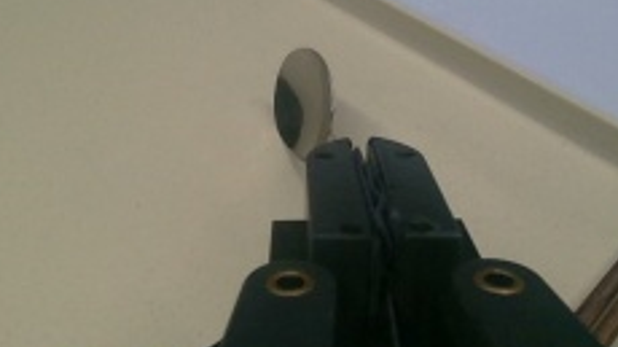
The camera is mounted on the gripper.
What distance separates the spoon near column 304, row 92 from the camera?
About 19.1 centimeters.
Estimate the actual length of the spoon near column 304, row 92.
3.7 centimeters.
